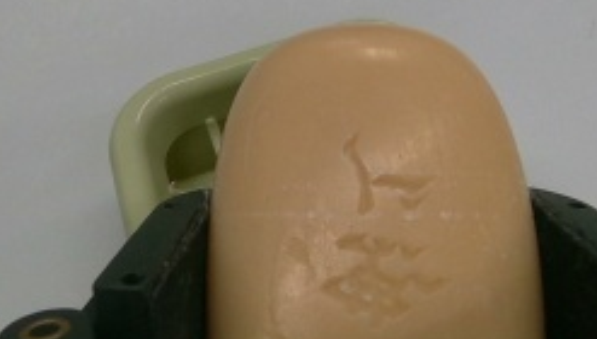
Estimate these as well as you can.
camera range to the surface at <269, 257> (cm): 7.3
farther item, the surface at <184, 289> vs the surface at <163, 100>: surface at <163, 100>
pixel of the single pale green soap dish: <163, 117>
